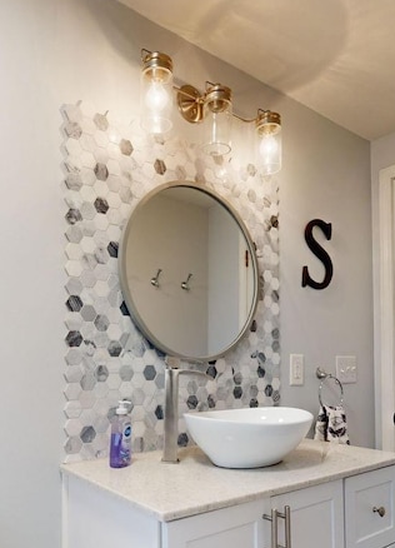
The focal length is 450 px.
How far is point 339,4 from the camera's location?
1.68 metres

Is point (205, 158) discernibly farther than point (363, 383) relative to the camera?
No

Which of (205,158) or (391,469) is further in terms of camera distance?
(205,158)

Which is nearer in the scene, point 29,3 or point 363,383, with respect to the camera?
point 29,3

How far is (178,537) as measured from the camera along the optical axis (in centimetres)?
77

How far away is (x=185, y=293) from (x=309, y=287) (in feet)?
2.25

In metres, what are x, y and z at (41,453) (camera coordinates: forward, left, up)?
(1.12, 0.43, -0.49)

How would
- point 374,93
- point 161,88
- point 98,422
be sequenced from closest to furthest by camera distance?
1. point 98,422
2. point 161,88
3. point 374,93

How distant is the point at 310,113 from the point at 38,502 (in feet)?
6.31

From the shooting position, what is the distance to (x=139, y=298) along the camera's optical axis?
1.39 metres

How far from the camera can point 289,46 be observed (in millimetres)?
1845

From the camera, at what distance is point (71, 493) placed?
1.10m

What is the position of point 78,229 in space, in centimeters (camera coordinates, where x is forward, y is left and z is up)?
(133, 34, 11)

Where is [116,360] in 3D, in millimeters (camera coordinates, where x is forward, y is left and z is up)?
(1313, 245, -272)

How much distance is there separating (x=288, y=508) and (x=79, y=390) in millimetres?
648

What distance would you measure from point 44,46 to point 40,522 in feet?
4.30

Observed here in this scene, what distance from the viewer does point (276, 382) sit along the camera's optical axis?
1.72 m

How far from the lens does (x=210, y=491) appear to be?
91 centimetres

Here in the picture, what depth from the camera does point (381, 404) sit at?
2165mm

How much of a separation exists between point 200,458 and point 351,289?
4.20ft

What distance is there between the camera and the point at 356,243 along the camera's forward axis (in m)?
2.29

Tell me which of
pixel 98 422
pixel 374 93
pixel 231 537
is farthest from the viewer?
pixel 374 93

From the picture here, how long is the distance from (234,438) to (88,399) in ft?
1.45
